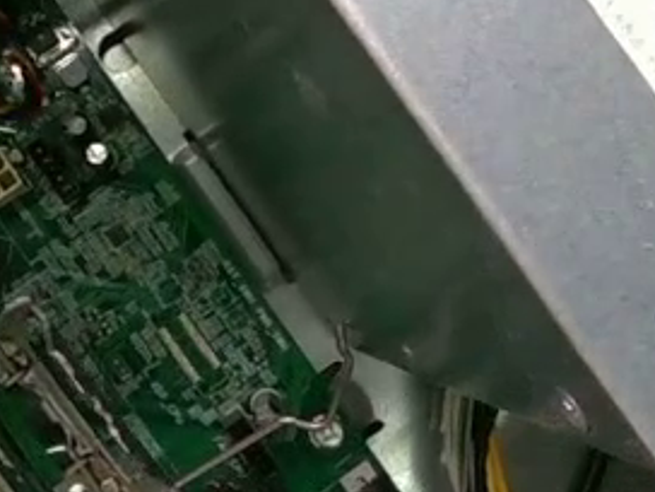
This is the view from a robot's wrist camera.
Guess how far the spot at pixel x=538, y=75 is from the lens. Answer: 8.5cm
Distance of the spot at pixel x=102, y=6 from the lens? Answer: 21.9cm
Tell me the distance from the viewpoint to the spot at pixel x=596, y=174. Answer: 8.6cm
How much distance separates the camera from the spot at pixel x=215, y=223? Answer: 22.4cm
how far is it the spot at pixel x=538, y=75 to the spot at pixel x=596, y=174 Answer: 1.0cm
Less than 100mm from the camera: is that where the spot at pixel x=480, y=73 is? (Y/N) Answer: Y
